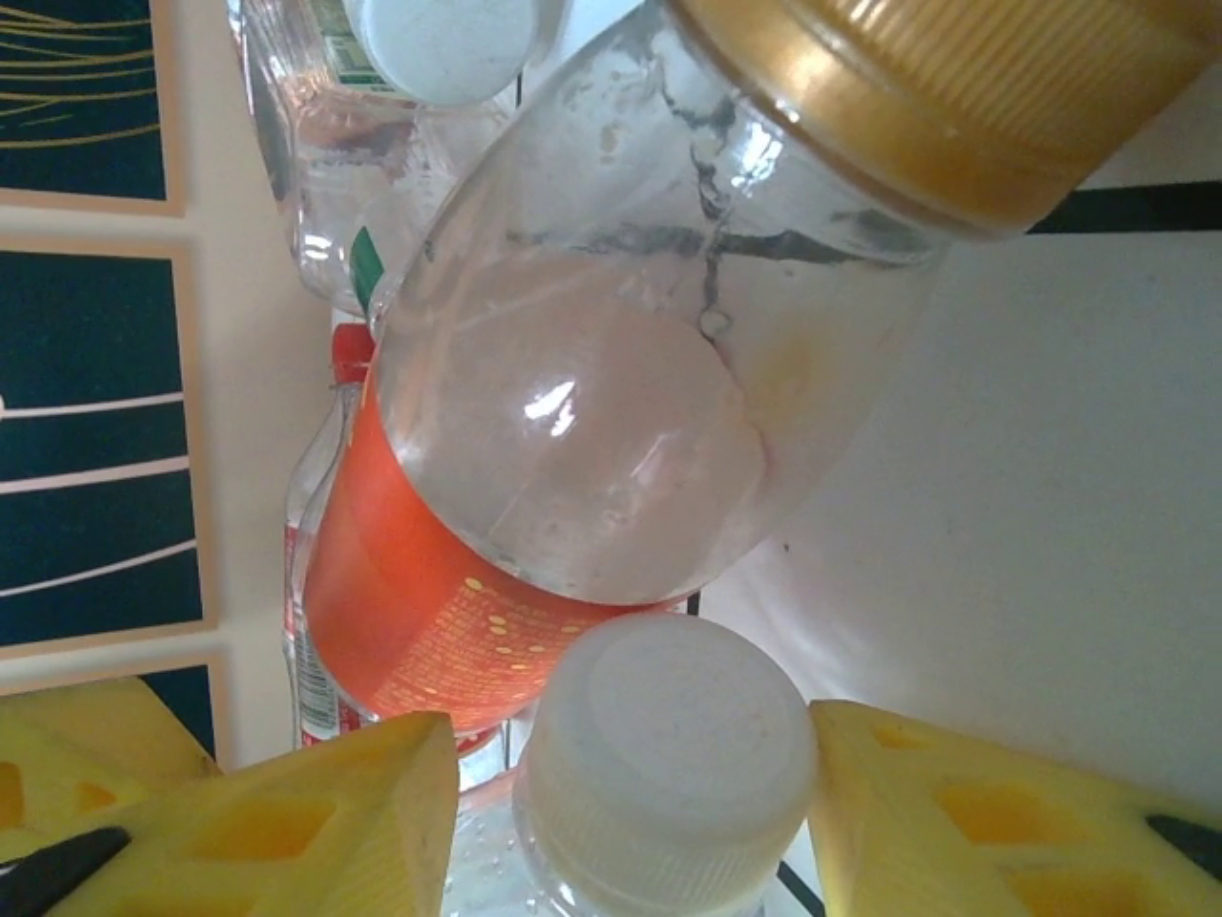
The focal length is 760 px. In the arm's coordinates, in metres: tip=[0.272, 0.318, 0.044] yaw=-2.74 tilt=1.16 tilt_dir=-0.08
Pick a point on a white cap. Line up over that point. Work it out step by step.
White cap: pixel (669, 778)
Going straight down, the gripper lands at: (627, 745)
Offset right in the picture: about 0.018 m
Offset up in the picture: about 0.003 m
Picture right, in the arm's axes = (cos(yaw), sin(yaw)) = (cos(-2.74), sin(-2.74)) = (-0.920, -0.391)
Picture up, in the arm's axes = (-sin(yaw), cos(yaw)) = (0.391, -0.920)
Move = offset right * picture right + offset up * picture up = 0.018 * (-0.920, -0.391) + 0.003 * (0.391, -0.920) = (-0.015, -0.010) m
New position = tip + move = (0.272, 0.318) + (-0.015, -0.010) = (0.257, 0.308) m
Distance to move = sqrt((-0.015)^2 + (-0.010)^2) = 0.018 m
Lined up before the move (within 0.02 m)? 0.018 < 0.02, so yes
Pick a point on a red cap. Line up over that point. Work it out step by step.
Red cap: pixel (350, 339)
Going straight down, the gripper lands at: (627, 745)
Offset right in the picture: about -0.144 m
Offset up in the picture: about 0.070 m
Picture right, in the arm's axes = (cos(yaw), sin(yaw)) = (cos(-2.74), sin(-2.74)) = (-0.920, -0.391)
Picture up, in the arm's axes = (-sin(yaw), cos(yaw)) = (0.391, -0.920)
Move = offset right * picture right + offset up * picture up = -0.144 * (-0.920, -0.391) + 0.070 * (0.391, -0.920) = (0.160, -0.008) m
New position = tip + move = (0.272, 0.318) + (0.160, -0.008) = (0.432, 0.310) m
Distance to move = sqrt(0.160^2 + (-0.008)^2) = 0.160 m
Lined up before the move (within 0.02 m)? 0.160 >= 0.02, so no
